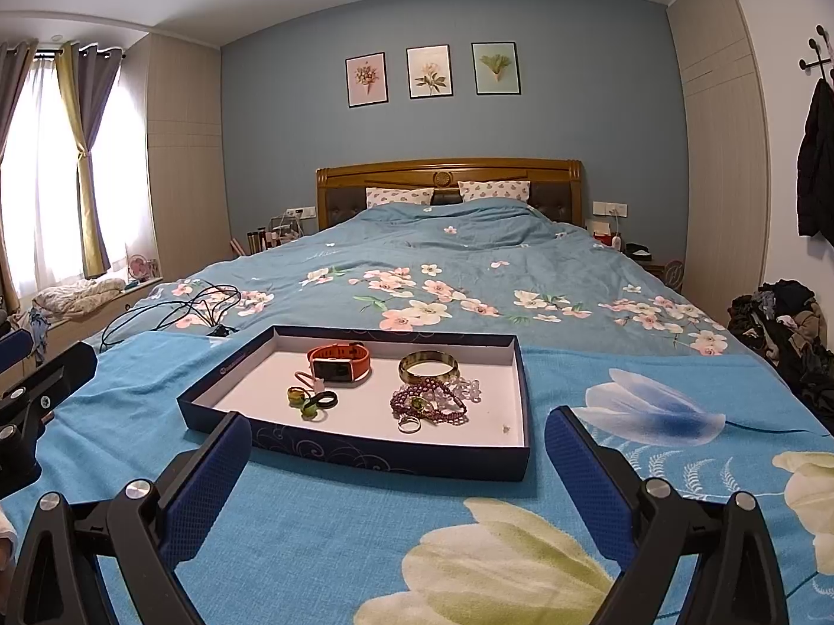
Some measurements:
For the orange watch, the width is 6.3 centimeters.
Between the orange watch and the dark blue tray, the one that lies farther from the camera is the orange watch.
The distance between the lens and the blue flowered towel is 16.5 centimeters.
